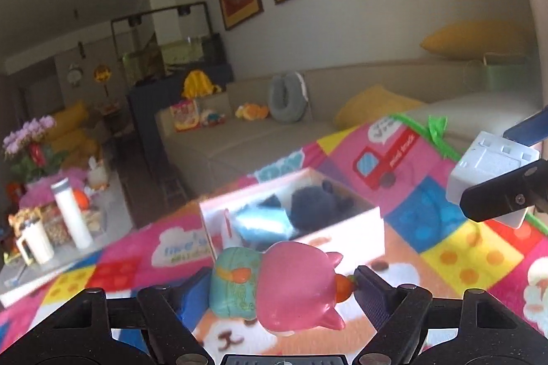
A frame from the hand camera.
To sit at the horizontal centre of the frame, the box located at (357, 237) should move left.
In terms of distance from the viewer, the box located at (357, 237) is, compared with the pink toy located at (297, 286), farther.
